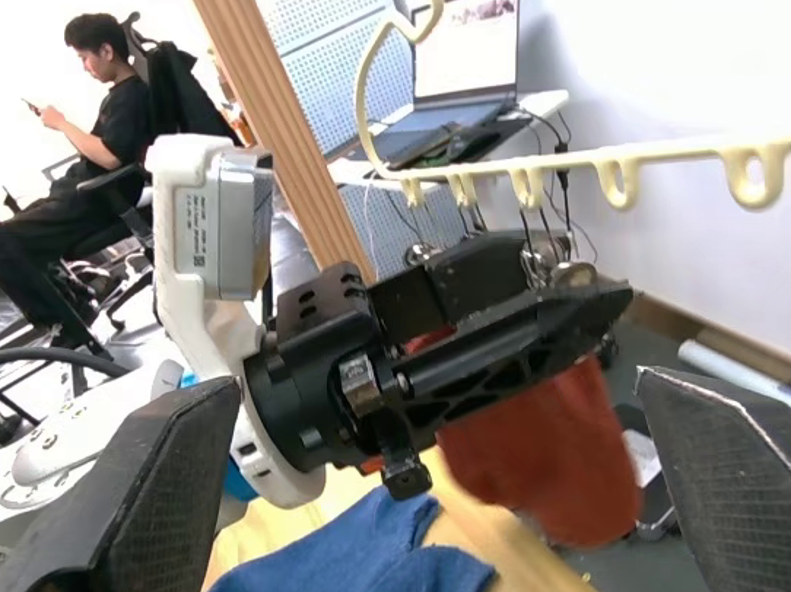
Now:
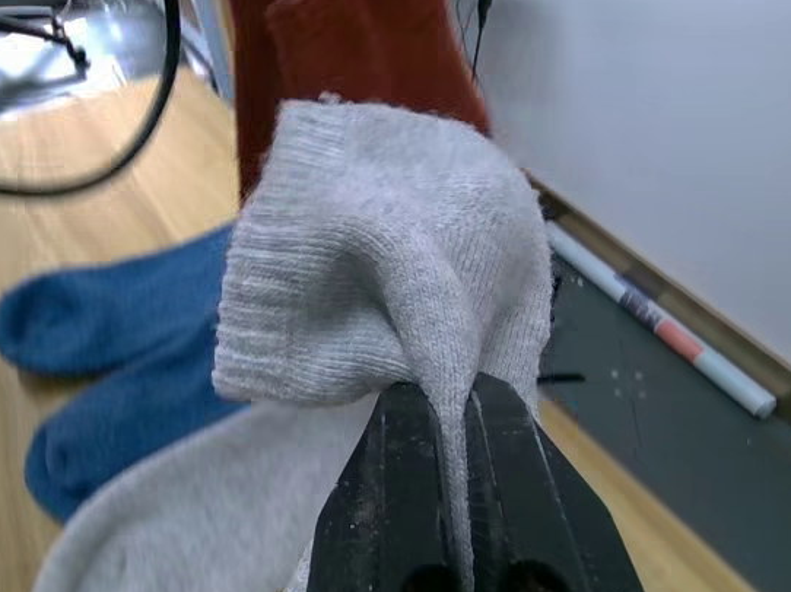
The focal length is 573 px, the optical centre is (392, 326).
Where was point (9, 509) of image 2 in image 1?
out of view
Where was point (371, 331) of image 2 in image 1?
out of view
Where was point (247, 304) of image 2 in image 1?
out of view
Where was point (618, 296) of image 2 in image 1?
[789, 410]
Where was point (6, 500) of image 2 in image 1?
out of view
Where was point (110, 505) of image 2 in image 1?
out of view
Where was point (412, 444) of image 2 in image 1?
on the gripper
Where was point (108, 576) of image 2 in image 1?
out of view
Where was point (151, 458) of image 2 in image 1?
out of view
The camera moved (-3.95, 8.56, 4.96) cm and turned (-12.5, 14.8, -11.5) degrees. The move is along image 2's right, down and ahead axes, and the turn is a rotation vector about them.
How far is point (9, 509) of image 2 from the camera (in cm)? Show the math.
Same point in image 1: out of view, so can't triangulate
Depth by eye ≈ 26.8 cm
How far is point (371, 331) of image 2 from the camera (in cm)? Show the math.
Same point in image 1: out of view, so can't triangulate
Depth by eye ≈ 9.8 cm
